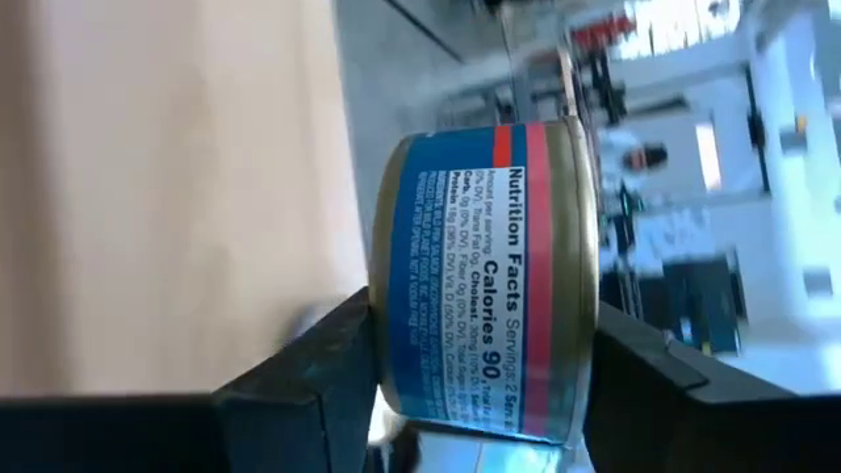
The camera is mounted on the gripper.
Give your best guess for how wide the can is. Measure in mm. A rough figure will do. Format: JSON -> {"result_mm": 44}
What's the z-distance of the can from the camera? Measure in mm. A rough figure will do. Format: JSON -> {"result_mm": 82}
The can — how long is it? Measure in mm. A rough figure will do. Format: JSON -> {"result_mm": 68}
